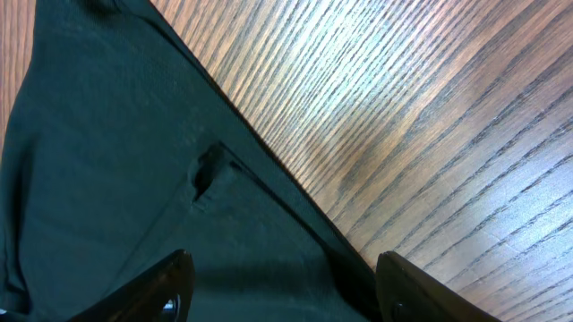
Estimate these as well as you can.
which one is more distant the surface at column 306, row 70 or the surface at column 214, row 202 the surface at column 214, row 202
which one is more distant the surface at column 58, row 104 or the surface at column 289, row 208 the surface at column 58, row 104
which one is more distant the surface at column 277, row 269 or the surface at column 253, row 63 the surface at column 277, row 269
